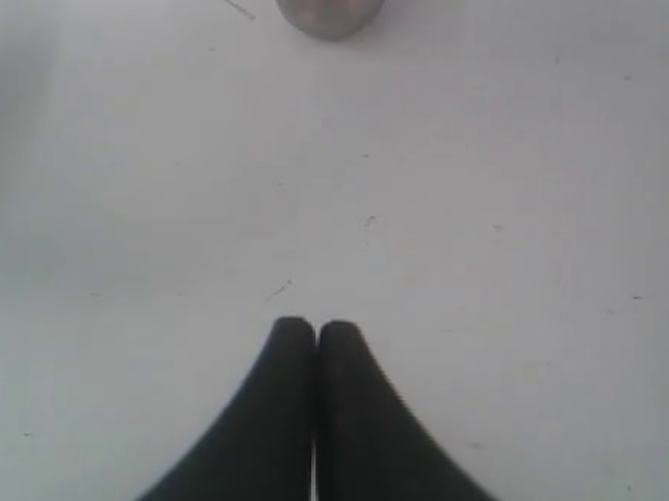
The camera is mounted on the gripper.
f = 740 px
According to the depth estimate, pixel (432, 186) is 16.5 inches from the camera.
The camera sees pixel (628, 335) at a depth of 14.8 inches.
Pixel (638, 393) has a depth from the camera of 14.4 inches.
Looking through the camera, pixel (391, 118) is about 17.3 inches away.
